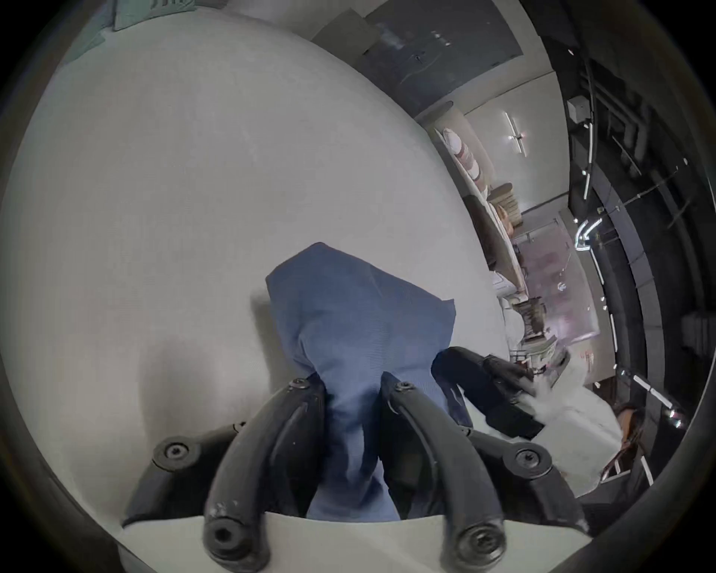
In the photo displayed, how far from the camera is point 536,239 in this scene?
518.8 cm

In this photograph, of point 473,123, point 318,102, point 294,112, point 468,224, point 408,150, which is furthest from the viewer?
point 473,123

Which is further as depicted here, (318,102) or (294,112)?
(318,102)

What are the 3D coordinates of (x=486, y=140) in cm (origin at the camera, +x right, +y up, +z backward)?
(203.2, 232.1, -243.4)

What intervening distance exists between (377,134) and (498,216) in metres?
4.682

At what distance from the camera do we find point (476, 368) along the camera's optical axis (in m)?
0.175

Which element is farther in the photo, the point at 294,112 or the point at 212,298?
the point at 294,112

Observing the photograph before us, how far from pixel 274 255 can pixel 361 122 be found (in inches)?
16.52

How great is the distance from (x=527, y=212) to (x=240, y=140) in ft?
21.013

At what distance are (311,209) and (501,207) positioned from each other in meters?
5.161

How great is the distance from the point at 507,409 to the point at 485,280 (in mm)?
624

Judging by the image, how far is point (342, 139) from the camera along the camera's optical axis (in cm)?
29.8

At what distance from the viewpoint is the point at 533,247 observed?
535.4 cm

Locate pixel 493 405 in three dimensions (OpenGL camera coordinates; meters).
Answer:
(0.121, -0.107, -0.146)

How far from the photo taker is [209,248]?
12.3 cm

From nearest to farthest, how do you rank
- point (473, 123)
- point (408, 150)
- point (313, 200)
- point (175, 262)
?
1. point (175, 262)
2. point (313, 200)
3. point (408, 150)
4. point (473, 123)

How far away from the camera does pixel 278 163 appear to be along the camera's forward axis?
187mm

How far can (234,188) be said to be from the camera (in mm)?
147

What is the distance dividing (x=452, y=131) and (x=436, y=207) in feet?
8.724

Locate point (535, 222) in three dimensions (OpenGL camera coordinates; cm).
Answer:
(511.8, 184.6, -456.9)

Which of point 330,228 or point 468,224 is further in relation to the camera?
point 468,224

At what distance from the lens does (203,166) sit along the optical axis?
5.11 inches

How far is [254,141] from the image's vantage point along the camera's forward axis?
0.567 feet
